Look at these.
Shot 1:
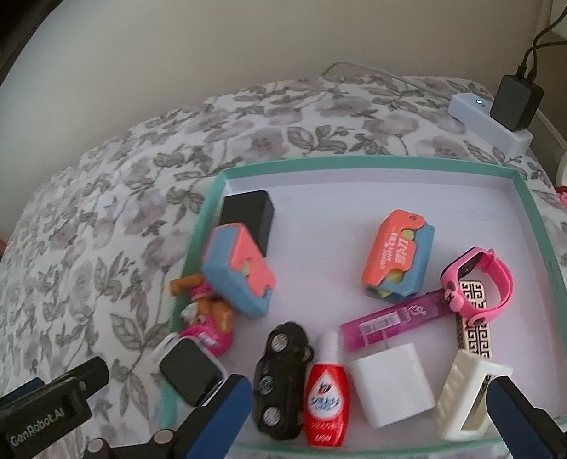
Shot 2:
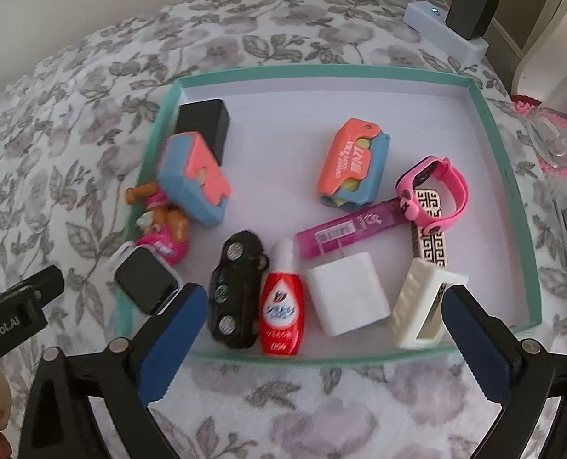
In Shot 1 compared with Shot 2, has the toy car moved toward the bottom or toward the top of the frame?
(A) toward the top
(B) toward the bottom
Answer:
(B) toward the bottom
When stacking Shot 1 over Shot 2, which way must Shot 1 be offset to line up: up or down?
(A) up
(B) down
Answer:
(A) up
